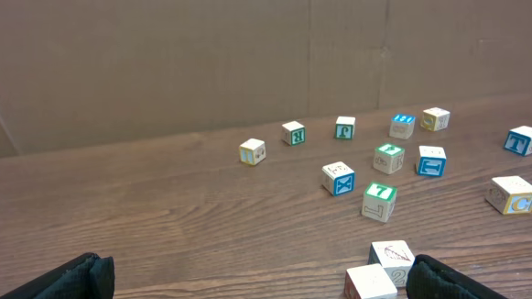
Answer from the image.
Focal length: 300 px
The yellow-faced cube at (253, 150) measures 3.9 centimeters across.
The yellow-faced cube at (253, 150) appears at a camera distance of 46.2 centimeters.
